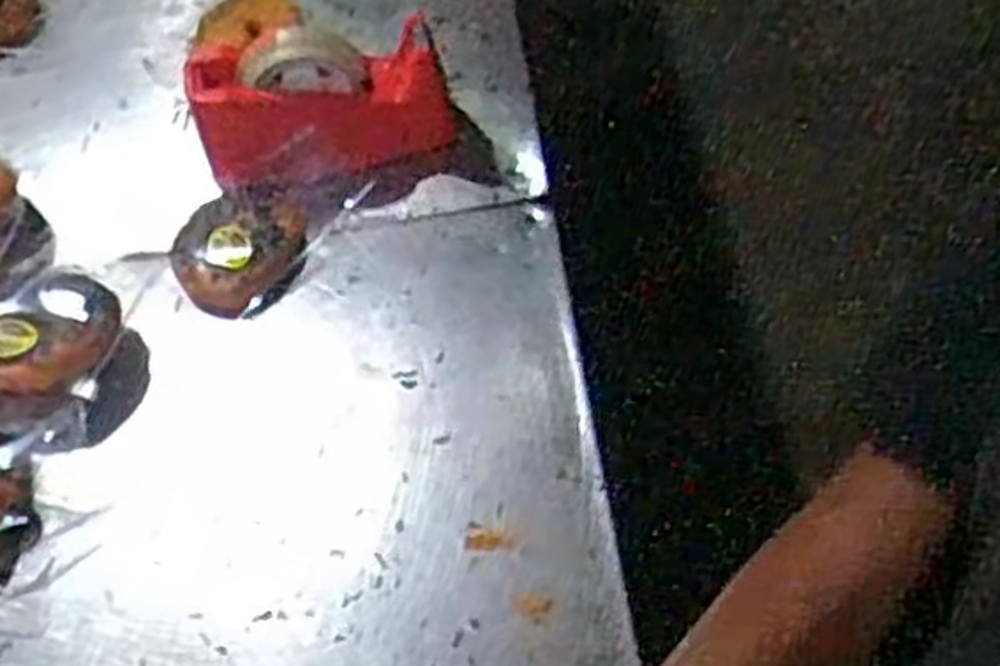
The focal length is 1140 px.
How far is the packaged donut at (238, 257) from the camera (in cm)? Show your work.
Edge pixels: (167, 256), (305, 256)
Actual span ≈ 10.8 cm
Span in the image = 305 − 167 = 138 px
Depth = focal length × actual span ÷ span in the image = 1140 × 10.8 ÷ 138 = 89.2 cm
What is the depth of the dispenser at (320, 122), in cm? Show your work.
Edge pixels: (196, 129), (449, 87)
Actual span ≈ 20.2 cm
Span in the image = √((449 − 196)² + (129 − 87)²) = 256 px
Depth = focal length × actual span ÷ span in the image = 1140 × 20.2 ÷ 256 = 90.0 cm
